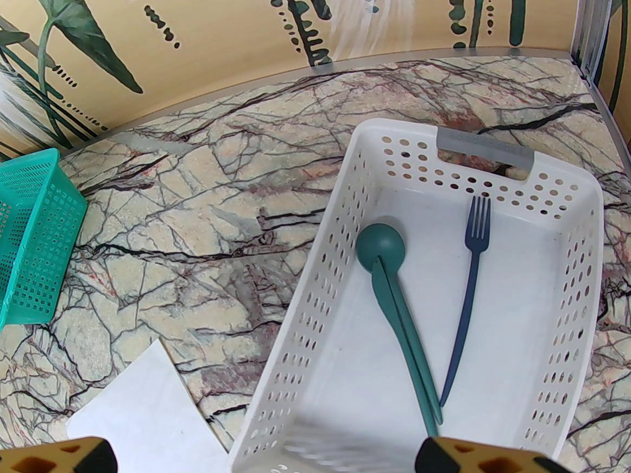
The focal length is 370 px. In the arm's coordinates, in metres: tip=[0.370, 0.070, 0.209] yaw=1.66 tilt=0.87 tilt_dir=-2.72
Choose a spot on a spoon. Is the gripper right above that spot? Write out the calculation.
Spoon: pixel (377, 241)
Where the gripper would land: (366, 395)
Error right in the image ≈ 0.018 m
Error up in the image ≈ 0.126 m
Image right, in the arm's axes = (cos(yaw), sin(yaw)) = (cos(1.66), sin(1.66)) = (-0.089, 0.996)
Image up, in the arm's axes = (-sin(yaw), cos(yaw)) = (-0.996, -0.089)
Move = error right * image right + error up * image up = 0.018 * (-0.089, 0.996) + 0.126 * (-0.996, -0.089) = (-0.127, 0.007) m
Goal = tip + move = (0.370, 0.070) + (-0.127, 0.007) = (0.243, 0.077) m
Length of the move = sqrt((-0.127)^2 + 0.007^2) = 0.127 m
Lined up (within 0.02 m)? 0.127 >= 0.02, so no
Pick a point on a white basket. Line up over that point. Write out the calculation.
White basket: pixel (333, 432)
Where the gripper would land: (366, 395)
Error right in the image ≈ -0.028 m
Error up in the image ≈ -0.031 m
Image right, in the arm's axes = (cos(yaw), sin(yaw)) = (cos(1.66), sin(1.66)) = (-0.089, 0.996)
Image up, in the arm's axes = (-sin(yaw), cos(yaw)) = (-0.996, -0.089)
Move = error right * image right + error up * image up = -0.028 * (-0.089, 0.996) + (-0.031) * (-0.996, -0.089) = (0.033, -0.025) m
Goal = tip + move = (0.370, 0.070) + (0.033, -0.025) = (0.403, 0.045) m
Length of the move = sqrt(0.033^2 + (-0.025)^2) = 0.041 m
Lined up to begin with (within 0.02 m)? 0.041 >= 0.02, so no
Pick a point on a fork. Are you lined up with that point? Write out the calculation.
Fork: pixel (480, 206)
Where the gripper would land: (366, 395)
Error right in the image ≈ 0.117 m
Error up in the image ≈ 0.147 m
Image right, in the arm's axes = (cos(yaw), sin(yaw)) = (cos(1.66), sin(1.66)) = (-0.089, 0.996)
Image up, in the arm's axes = (-sin(yaw), cos(yaw)) = (-0.996, -0.089)
Move = error right * image right + error up * image up = 0.117 * (-0.089, 0.996) + 0.147 * (-0.996, -0.089) = (-0.157, 0.103) m
Goal = tip + move = (0.370, 0.070) + (-0.157, 0.103) = (0.213, 0.173) m
Length of the move = sqrt((-0.157)^2 + 0.103^2) = 0.188 m
Lined up (within 0.02 m)? 0.188 >= 0.02, so no
